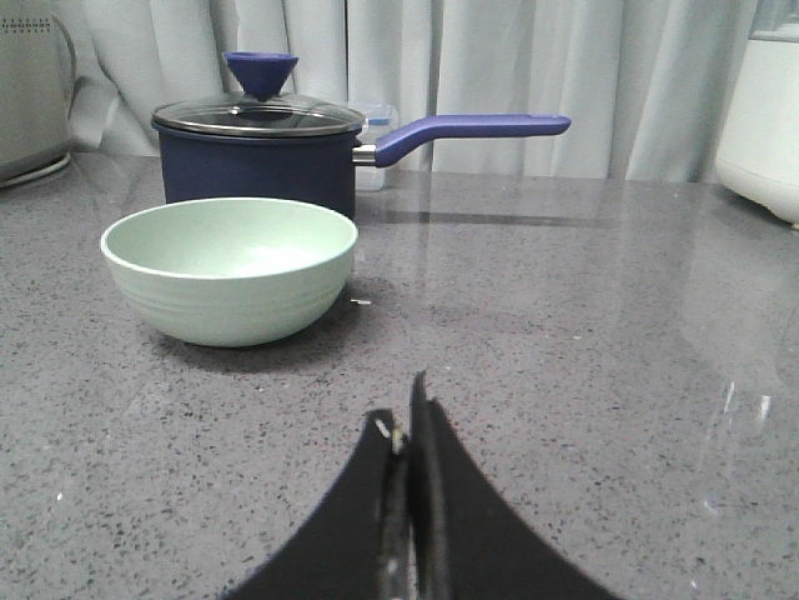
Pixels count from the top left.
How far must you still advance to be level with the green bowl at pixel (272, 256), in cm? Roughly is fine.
28 cm
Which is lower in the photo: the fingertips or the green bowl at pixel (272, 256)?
the fingertips
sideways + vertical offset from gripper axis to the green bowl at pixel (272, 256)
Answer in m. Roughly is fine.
left 0.08 m, down 0.05 m
